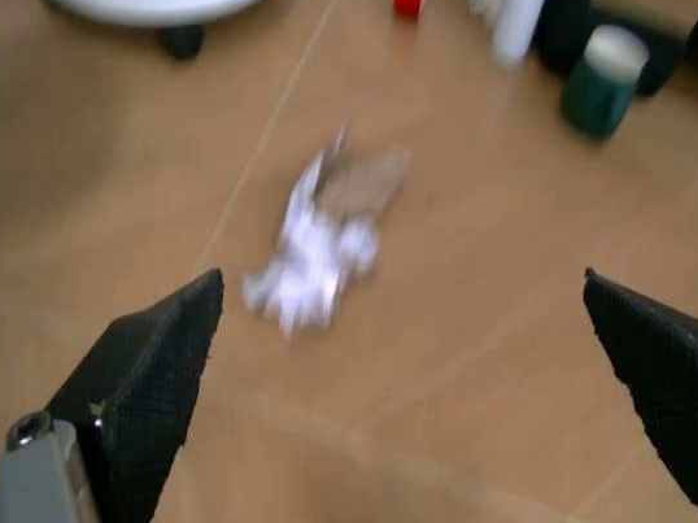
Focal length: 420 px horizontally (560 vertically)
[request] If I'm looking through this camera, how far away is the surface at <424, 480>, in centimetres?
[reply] 37.3 centimetres
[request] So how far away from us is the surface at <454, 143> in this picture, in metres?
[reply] 0.604 metres
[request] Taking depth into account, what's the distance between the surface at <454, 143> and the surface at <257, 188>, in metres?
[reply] 0.284 metres
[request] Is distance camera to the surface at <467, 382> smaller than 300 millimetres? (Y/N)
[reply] N
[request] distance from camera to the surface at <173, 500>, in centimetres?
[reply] 35.1 centimetres
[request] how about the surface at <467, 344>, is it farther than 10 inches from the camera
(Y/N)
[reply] Y
